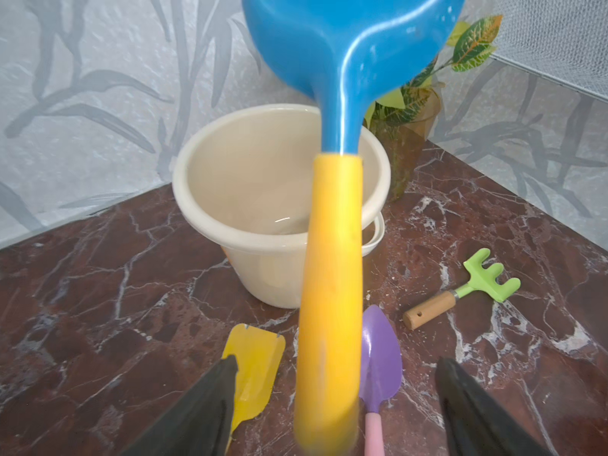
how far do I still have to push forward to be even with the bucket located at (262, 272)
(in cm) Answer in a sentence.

I'd say 14.9 cm.

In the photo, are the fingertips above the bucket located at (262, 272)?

No.

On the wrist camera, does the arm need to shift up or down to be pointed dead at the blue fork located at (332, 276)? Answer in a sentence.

Move up in the image.

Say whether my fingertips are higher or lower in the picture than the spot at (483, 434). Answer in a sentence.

The fingertips are higher in the picture.

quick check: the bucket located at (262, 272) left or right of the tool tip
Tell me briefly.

Left, that's it.

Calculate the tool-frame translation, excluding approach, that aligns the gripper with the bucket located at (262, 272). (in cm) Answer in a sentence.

Move the gripper 7.2 cm left and 6.8 cm down.

